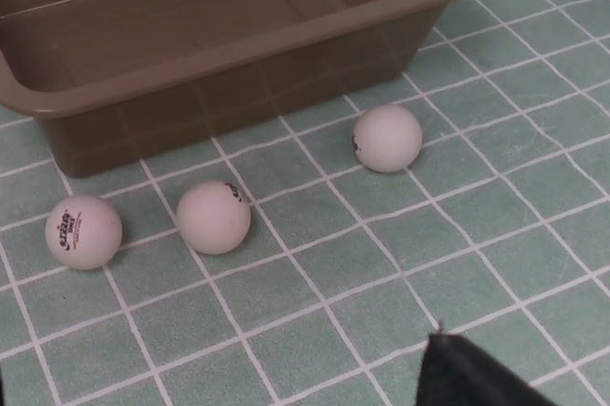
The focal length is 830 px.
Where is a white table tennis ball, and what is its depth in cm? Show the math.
Position in the image: (214, 207)
Edges: (176, 217), (250, 217)
Size in the image = 250 − 176 = 74 px
True size ≈ 3.9 cm
Depth = focal length × true size ÷ size in the image = 830 × 3.9 ÷ 74 = 43.7 cm
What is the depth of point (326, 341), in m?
0.419
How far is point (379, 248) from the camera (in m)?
0.460
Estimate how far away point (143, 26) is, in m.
0.585
